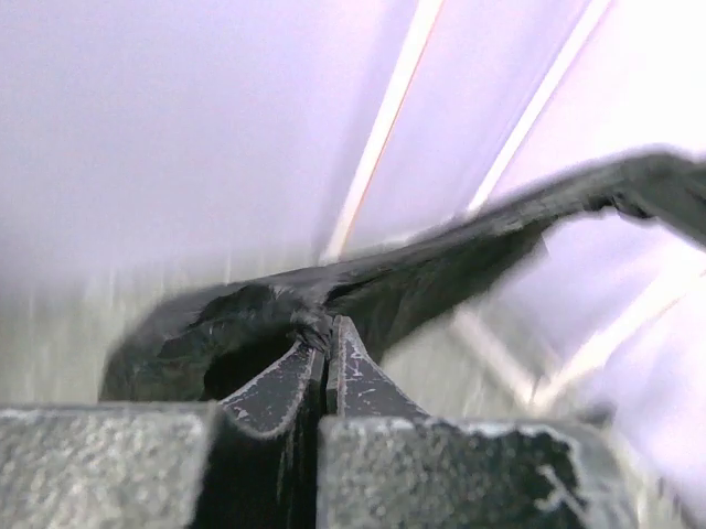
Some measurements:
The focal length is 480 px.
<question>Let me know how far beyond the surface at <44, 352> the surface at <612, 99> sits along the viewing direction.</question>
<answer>Depth-wise, the surface at <612, 99> exceeds the surface at <44, 352> by 4.2 inches.</answer>
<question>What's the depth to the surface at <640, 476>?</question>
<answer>From the lens, the surface at <640, 476> is about 30.8 inches away.</answer>
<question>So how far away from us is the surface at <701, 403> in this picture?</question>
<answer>The z-distance from the camera to the surface at <701, 403> is 28.3 inches.</answer>
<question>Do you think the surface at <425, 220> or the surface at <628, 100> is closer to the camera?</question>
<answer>The surface at <425, 220> and the surface at <628, 100> differ in depth, and the closer of them is the surface at <628, 100>.</answer>
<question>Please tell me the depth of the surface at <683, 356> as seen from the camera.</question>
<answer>The distance from the camera to the surface at <683, 356> is 28.7 inches.</answer>
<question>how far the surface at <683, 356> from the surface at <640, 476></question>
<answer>The 3D distance between the surface at <683, 356> and the surface at <640, 476> comes to 8.7 inches.</answer>
